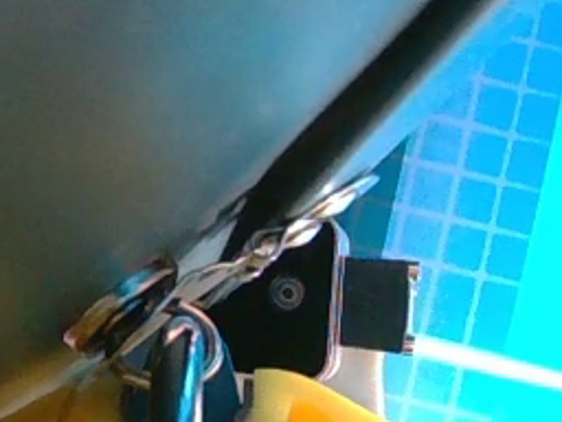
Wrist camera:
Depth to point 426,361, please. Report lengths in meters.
approximately 0.706 m
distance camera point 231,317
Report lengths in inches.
approximately 8.6 in
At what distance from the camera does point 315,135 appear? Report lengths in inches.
approximately 3.4 in
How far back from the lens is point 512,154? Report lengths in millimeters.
approximately 702 mm
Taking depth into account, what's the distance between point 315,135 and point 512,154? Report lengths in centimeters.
approximately 64.2 cm
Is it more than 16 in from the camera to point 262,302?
no
